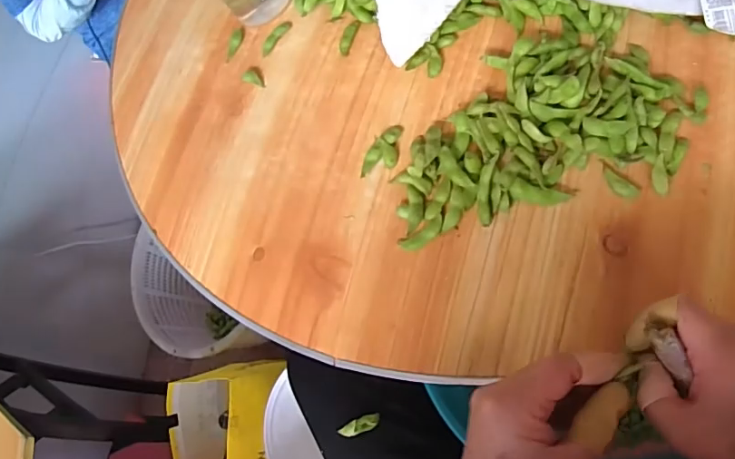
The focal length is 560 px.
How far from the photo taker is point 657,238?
1.155ft

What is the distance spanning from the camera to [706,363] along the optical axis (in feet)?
0.783

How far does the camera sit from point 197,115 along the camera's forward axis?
0.587 m

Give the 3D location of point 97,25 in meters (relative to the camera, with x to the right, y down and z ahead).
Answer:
(-0.577, -0.378, 0.996)

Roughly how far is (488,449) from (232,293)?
0.968ft

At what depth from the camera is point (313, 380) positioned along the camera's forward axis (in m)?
0.585

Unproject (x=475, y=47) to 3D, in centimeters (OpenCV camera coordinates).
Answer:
(9.1, -15.8, 46.2)

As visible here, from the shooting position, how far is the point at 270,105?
0.542 meters

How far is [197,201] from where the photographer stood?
1.793 ft

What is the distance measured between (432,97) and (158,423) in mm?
757

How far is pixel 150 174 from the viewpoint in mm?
592

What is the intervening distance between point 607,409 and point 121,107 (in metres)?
0.648

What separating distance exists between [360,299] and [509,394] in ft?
0.607

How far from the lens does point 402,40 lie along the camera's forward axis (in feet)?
1.545

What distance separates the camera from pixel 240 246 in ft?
1.661

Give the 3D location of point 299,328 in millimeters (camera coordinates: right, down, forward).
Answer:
(-57, 80, 451)
